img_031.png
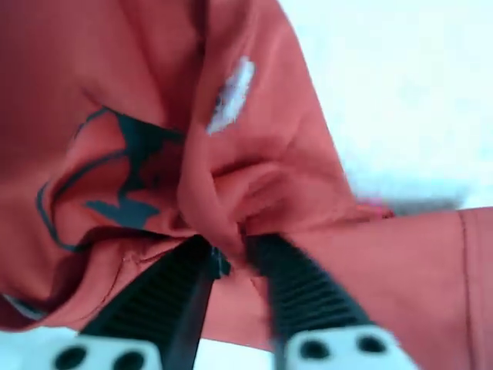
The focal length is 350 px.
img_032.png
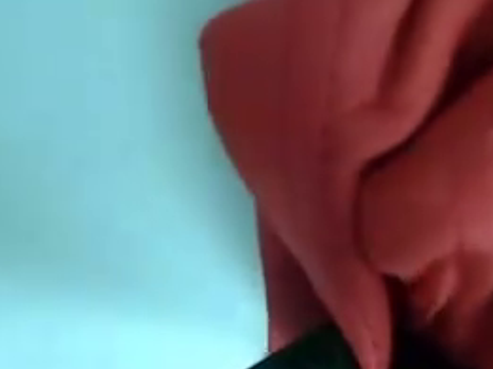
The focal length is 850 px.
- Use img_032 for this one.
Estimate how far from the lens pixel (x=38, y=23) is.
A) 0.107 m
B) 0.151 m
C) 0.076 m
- A) 0.107 m
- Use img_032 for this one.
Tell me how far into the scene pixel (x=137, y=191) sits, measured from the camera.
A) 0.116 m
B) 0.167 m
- A) 0.116 m
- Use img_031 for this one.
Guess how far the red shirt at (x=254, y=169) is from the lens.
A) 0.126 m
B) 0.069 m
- A) 0.126 m
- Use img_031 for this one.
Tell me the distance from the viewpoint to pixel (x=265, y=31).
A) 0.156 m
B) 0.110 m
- B) 0.110 m
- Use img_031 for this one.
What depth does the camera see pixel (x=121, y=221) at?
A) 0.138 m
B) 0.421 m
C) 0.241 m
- A) 0.138 m
